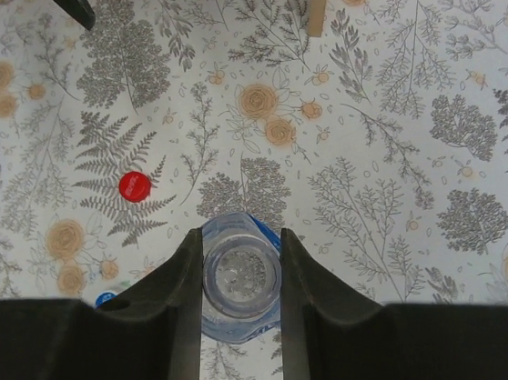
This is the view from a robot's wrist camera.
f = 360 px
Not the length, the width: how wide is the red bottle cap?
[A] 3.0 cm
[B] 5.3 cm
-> A
